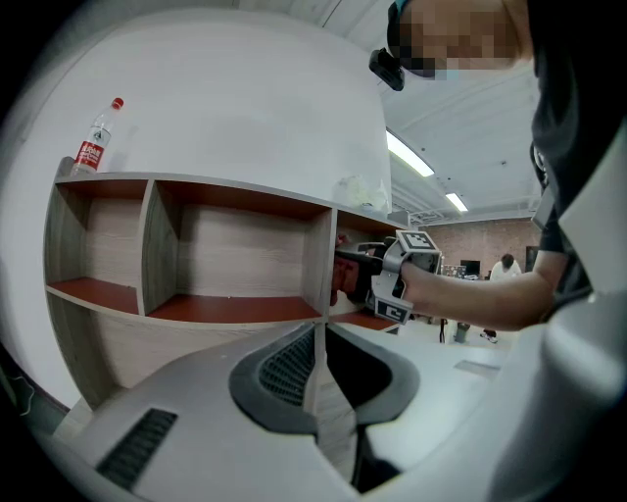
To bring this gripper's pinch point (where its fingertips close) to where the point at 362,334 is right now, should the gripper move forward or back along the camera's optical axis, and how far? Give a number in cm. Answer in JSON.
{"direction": "back", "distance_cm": 2.8}

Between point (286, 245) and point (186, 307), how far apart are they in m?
0.252

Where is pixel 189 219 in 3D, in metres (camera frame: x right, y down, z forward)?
(-0.278, -0.070, 0.268)

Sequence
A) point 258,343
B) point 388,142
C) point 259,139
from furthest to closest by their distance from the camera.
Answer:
point 388,142
point 259,139
point 258,343

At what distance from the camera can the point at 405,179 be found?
261.4 cm

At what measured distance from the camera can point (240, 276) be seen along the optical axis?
31.7 cm

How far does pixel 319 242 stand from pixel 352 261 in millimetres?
77

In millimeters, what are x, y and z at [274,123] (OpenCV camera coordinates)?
(-117, -372, 345)

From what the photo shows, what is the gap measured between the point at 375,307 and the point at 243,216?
326 millimetres

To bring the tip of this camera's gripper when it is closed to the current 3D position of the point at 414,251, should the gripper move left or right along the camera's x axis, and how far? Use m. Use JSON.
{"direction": "right", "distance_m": 0.148}

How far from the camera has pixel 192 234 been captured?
27.2cm

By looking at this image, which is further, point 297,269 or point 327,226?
point 297,269

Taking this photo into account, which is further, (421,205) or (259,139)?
(421,205)

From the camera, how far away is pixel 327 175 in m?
0.416

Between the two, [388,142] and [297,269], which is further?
[388,142]

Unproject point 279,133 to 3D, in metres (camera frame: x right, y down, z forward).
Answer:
(-0.100, -0.334, 0.352)

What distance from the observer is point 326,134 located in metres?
0.417

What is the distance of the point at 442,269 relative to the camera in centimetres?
185.9

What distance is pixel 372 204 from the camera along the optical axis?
31.5cm

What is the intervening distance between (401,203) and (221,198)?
4.435 metres

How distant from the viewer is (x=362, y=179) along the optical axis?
0.317 m

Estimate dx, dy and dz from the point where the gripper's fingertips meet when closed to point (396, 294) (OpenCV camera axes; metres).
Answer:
(0.113, 0.012, 0.090)

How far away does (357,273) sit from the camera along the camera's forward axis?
0.262 m

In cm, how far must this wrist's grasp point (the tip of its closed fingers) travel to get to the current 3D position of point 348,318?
33.4

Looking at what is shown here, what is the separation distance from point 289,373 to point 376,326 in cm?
33.7

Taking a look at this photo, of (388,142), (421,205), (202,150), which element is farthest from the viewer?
(421,205)

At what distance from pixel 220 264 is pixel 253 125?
0.378m
